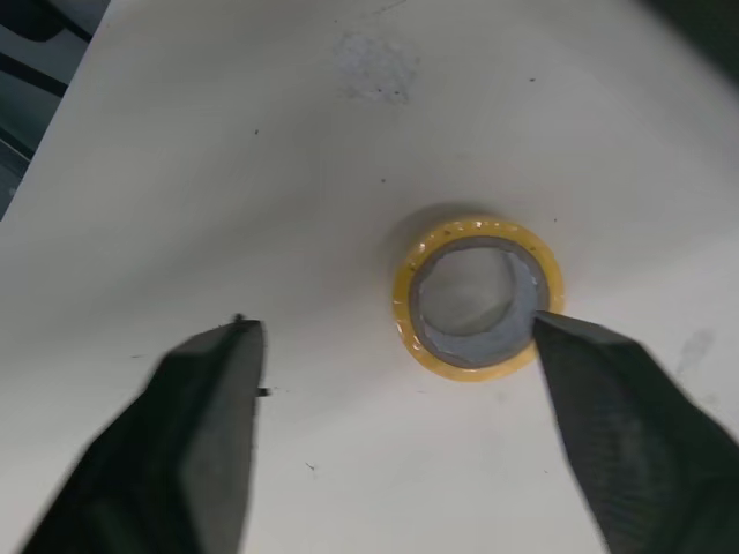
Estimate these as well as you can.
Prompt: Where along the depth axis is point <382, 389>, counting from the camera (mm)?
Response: 129 millimeters.

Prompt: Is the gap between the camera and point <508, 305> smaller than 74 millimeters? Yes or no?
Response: No.

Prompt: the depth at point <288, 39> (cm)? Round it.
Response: 12 centimeters.

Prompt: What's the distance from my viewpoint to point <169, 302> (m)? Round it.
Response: 0.13 meters.

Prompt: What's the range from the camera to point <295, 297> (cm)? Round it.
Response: 13 centimeters.

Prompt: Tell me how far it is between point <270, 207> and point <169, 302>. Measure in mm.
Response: 40 millimeters.

